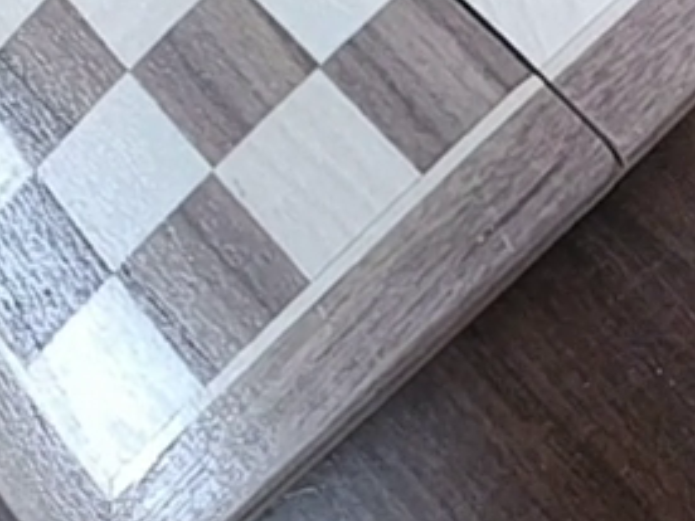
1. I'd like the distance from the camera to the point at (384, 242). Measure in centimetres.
Close to 16.0 cm.
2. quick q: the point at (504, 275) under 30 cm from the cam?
Yes
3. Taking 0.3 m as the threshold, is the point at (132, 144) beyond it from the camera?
No
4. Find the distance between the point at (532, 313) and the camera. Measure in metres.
Looks like 0.178 m.
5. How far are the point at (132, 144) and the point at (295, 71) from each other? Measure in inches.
1.5 in or so.
